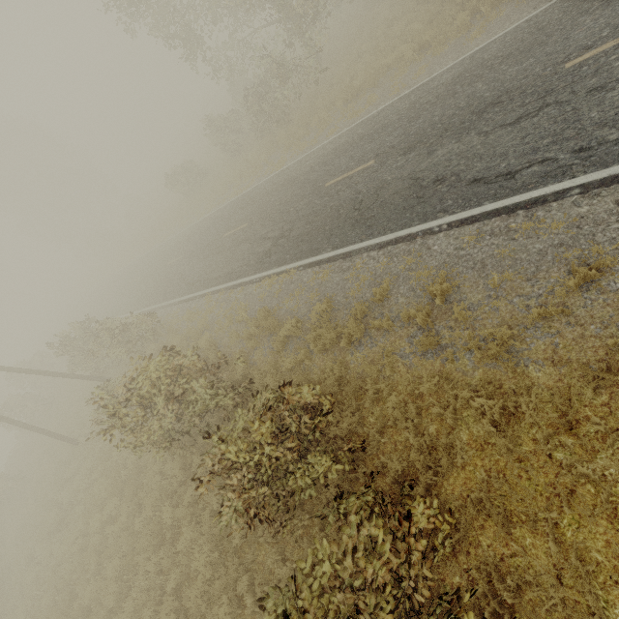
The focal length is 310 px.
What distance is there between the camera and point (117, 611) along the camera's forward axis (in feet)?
29.5

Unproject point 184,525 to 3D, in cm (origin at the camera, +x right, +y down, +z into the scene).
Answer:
(-338, 584, 836)

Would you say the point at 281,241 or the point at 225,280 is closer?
the point at 281,241

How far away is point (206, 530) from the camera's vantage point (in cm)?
796

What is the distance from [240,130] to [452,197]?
899 inches

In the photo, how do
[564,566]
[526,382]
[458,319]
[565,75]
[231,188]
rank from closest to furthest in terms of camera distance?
1. [564,566]
2. [526,382]
3. [458,319]
4. [565,75]
5. [231,188]

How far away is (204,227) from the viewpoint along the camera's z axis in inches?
810

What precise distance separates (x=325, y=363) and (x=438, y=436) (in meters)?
3.33

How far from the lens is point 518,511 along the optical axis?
4531mm

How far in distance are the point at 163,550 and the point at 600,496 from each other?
33.1ft

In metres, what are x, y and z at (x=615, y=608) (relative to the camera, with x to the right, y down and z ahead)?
(3.59, 3.51, 3.62)

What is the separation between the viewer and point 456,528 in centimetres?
468

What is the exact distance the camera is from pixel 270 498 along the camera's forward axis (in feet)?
17.1

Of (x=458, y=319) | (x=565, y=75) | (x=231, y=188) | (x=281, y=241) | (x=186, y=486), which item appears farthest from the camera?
(x=231, y=188)

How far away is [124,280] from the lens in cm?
2964

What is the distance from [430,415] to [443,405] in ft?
1.19

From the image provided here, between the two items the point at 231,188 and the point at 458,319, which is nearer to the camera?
the point at 458,319

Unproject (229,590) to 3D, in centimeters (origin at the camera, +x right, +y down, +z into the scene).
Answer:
(-172, 607, 668)

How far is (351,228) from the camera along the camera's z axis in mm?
9891

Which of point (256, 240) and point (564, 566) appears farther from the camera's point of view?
point (256, 240)

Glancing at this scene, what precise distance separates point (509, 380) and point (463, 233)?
11.7 feet
